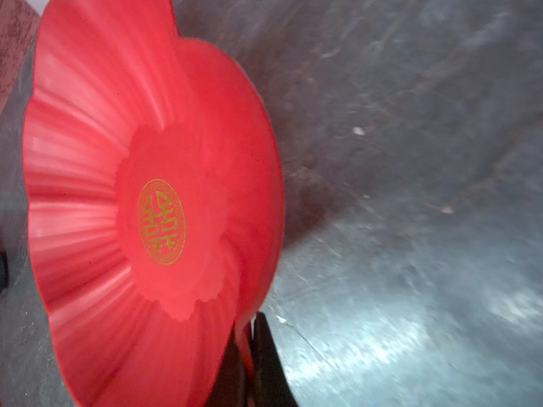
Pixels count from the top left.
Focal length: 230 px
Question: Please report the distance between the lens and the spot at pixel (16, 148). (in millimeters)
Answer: 378

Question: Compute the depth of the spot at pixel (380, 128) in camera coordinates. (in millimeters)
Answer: 150

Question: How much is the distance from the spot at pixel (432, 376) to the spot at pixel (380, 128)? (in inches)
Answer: 5.5

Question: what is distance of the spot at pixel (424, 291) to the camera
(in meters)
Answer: 0.145

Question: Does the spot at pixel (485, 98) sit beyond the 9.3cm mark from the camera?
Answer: Yes.

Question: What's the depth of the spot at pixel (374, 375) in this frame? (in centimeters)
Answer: 15.7

